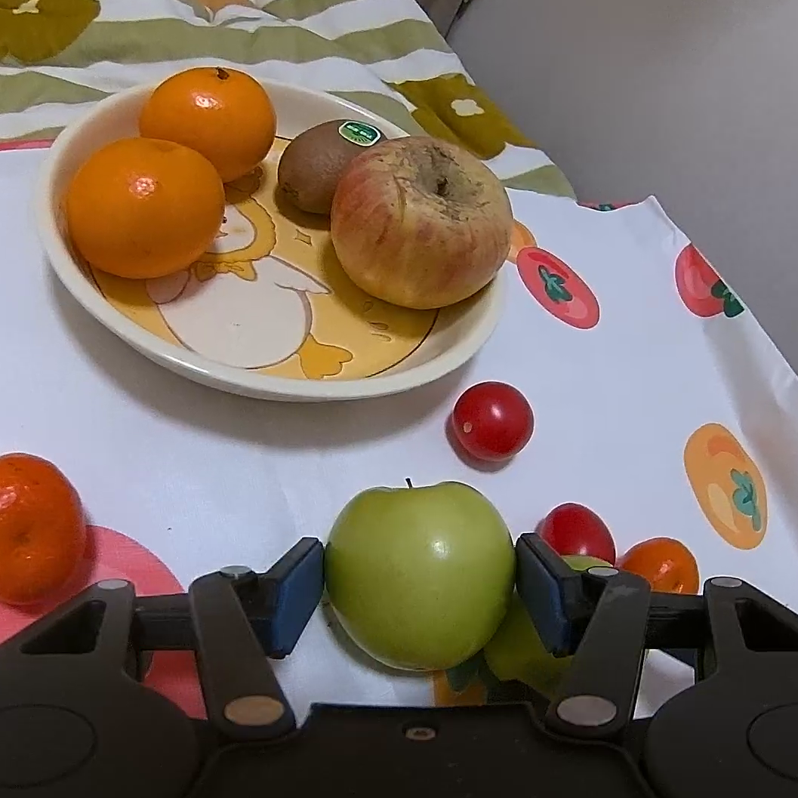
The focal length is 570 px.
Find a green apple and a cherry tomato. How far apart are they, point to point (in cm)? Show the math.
Green apple: pixel (421, 573), depth ≈ 13.2 cm
Cherry tomato: pixel (491, 422), depth ≈ 20.8 cm
Offset in the image plane ≈ 4.5 cm
Depth offset = 20.8 − 13.2 = 7.6 cm
Total distance = √(offset in the image plane² + depth offset²) = √(4.5² + 7.6²) = 8.8 cm
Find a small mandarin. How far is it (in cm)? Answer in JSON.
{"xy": [661, 566], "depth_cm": 20.2}
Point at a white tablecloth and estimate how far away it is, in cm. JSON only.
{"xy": [617, 381], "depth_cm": 29.8}
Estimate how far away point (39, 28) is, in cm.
46.6
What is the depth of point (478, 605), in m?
0.136
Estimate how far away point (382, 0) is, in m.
0.784
